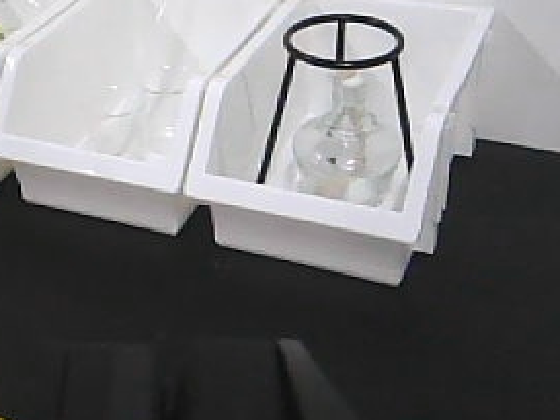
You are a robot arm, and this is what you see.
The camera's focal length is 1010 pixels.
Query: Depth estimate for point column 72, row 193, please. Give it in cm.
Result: About 73 centimetres
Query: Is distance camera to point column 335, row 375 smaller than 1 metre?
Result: Yes
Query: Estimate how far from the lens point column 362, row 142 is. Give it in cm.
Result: About 73 centimetres
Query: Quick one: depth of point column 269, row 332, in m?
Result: About 0.64 metres
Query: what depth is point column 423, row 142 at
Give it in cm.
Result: About 64 centimetres
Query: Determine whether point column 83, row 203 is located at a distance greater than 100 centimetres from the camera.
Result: No
